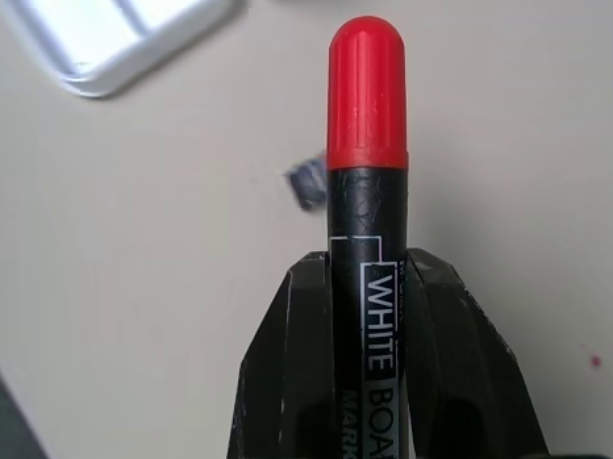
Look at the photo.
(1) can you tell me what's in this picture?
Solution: a black gripper is holding a whiteboard marker over a pale surface, with a small dark object and part of a light-coloured tray-like thing blurred behind it.
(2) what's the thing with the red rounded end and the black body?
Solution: it's a whiteboard marker.
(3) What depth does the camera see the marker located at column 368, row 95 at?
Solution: Approximately 109 millimeters.
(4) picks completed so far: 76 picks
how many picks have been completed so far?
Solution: 76 picks have been completed so far.
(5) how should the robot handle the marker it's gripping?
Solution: keep a steady but gentle grip on the body and avoid knocking the cap off.
